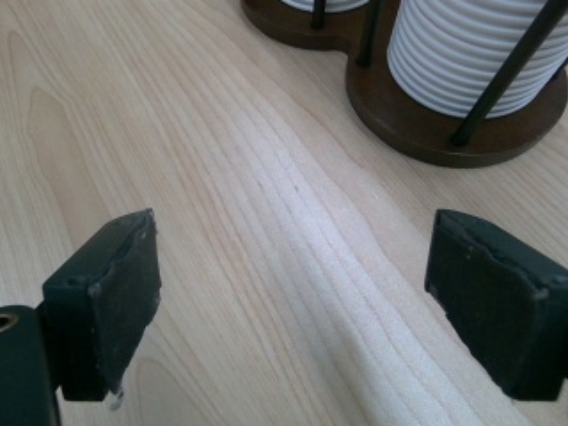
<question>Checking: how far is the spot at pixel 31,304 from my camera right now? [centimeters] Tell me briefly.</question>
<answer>The distance between the lens and the spot at pixel 31,304 is 16.4 centimeters.</answer>
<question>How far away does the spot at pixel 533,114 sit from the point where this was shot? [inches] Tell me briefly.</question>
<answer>From the lens, the spot at pixel 533,114 is about 7.4 inches away.</answer>
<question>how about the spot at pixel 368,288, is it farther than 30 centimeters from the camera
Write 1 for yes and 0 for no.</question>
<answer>0</answer>
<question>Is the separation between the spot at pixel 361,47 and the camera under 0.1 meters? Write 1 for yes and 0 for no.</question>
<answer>0</answer>
